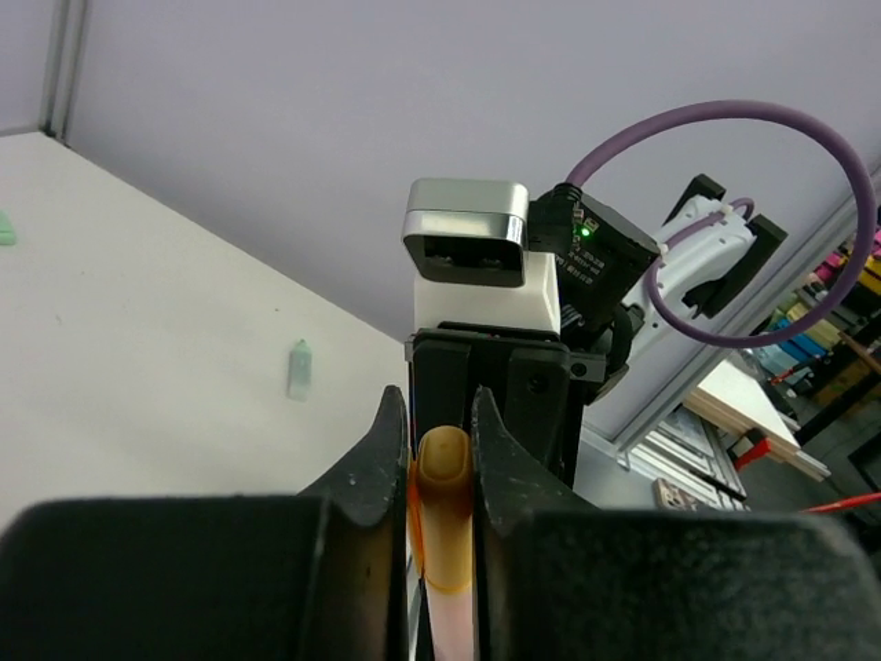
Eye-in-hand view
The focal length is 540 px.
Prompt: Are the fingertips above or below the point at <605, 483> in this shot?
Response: above

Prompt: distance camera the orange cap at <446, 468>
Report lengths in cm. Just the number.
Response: 10.9

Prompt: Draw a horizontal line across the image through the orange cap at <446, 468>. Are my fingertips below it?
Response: no

